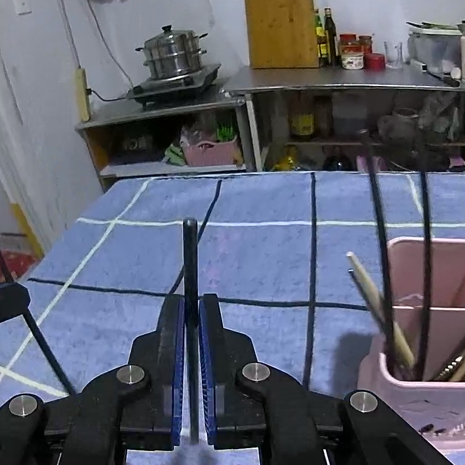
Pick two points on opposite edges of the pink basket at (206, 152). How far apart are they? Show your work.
True span ≈ 21.7 cm
Edges: (183, 155), (237, 151)
Apparent span = √((237 − 183)² + (155 − 151)²) = 54 px
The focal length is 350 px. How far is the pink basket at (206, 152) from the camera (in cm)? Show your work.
Distance from the camera = focal length × true span ÷ apparent span = 350 × 21.7 ÷ 54 = 140.6 cm
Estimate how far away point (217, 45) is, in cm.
152.9
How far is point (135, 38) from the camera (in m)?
1.615
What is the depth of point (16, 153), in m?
1.221
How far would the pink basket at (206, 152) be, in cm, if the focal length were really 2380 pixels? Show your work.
Distance from the camera = focal length × true span ÷ apparent span = 2380 × 21.7 ÷ 54 = 956.4 cm
